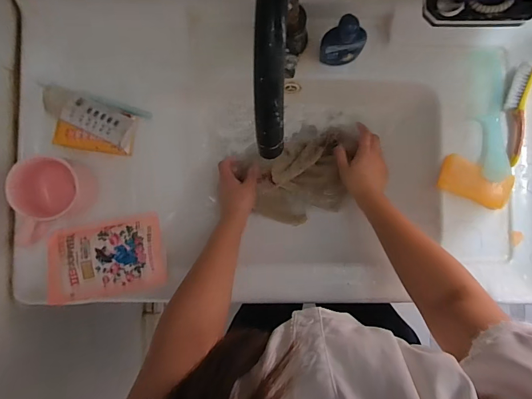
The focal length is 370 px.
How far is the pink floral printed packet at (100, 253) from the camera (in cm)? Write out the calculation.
Opposite edges: (47, 273), (164, 250)
Real size ≈ 17.6 cm
Size in pixels = √((164 - 47)² + (273 - 250)²) = 119 px
Distance = focal length × real size / size in pixels = 370 × 17.6 / 119 = 54.7 cm
